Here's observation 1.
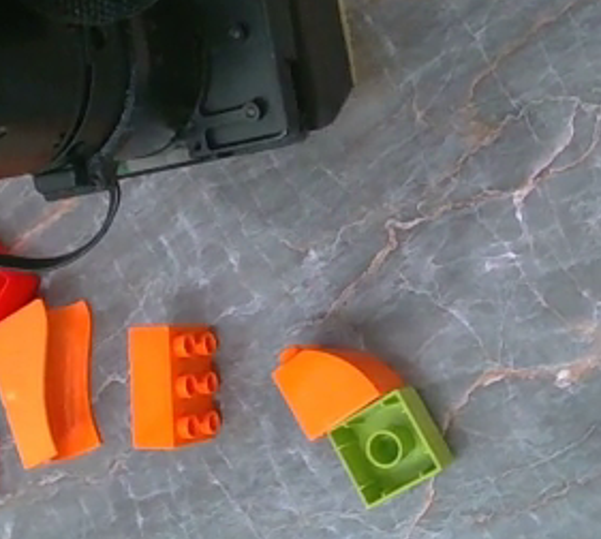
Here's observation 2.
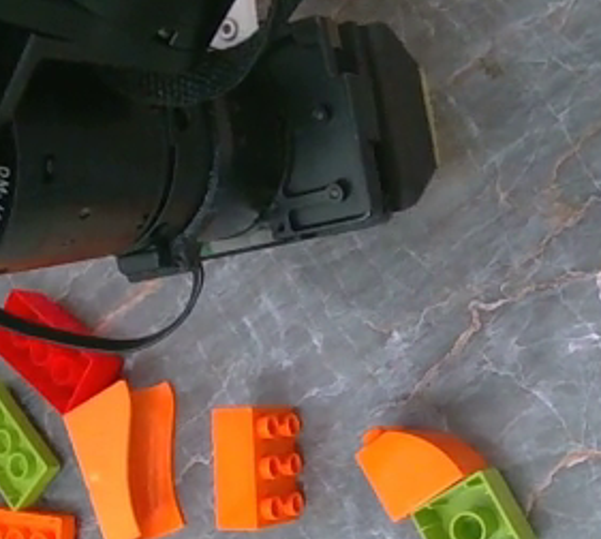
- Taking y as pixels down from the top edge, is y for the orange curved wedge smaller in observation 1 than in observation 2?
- Yes.
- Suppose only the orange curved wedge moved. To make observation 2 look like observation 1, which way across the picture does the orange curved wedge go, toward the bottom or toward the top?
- Toward the top.
